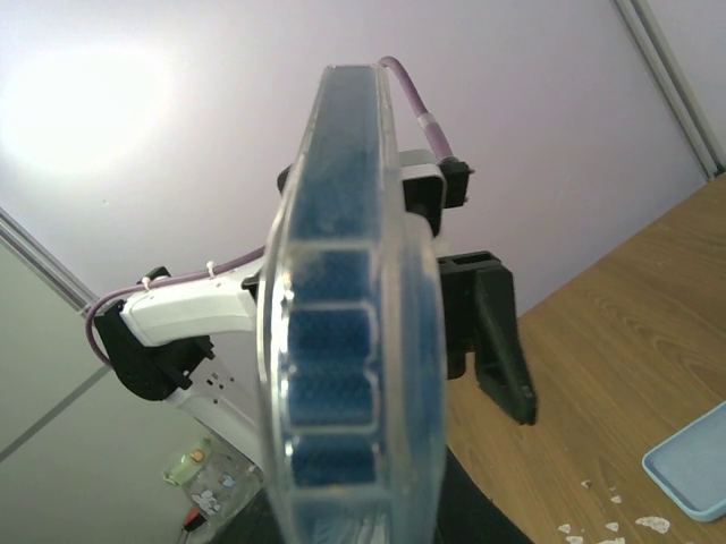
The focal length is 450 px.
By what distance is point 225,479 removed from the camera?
85.2cm

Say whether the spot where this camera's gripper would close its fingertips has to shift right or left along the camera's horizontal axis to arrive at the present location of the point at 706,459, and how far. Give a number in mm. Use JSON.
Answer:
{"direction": "right", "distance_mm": 312}

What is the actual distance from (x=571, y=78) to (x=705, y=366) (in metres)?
0.490

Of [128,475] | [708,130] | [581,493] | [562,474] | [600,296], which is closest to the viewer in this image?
[581,493]

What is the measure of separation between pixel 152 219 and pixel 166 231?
0.031 metres

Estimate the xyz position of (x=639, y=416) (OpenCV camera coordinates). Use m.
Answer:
(0.303, 0.158, 0.485)

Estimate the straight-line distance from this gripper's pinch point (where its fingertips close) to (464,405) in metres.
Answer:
0.647

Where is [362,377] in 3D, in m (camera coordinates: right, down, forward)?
(0.000, 0.012, 0.050)

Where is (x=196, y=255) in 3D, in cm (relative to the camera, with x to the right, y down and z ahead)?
(-30.2, -3.3, 79.6)

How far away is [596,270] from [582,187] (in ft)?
0.494

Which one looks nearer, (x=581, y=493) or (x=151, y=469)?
(x=581, y=493)

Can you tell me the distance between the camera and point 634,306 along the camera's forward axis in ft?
2.026

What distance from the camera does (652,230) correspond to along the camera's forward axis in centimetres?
72.2

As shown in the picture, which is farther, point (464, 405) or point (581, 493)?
point (464, 405)

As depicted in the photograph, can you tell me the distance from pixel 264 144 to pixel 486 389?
2.054 ft

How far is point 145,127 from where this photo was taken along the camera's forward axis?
0.726 metres

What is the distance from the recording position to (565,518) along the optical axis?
450 mm

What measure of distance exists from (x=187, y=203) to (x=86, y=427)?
0.557 meters

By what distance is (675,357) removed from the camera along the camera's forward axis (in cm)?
51.1

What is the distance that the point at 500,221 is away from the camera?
792 millimetres

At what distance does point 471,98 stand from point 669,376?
498 mm

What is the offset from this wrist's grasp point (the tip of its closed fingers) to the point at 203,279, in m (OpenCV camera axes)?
(-0.152, -0.028, 0.321)

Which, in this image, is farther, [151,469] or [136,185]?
[151,469]

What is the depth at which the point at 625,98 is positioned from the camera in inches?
28.92

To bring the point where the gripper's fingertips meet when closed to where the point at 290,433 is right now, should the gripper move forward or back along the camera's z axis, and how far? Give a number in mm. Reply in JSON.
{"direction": "back", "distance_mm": 45}

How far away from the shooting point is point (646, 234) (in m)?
0.728

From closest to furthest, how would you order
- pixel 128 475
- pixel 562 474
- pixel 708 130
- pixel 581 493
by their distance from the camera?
pixel 581 493 < pixel 562 474 < pixel 708 130 < pixel 128 475
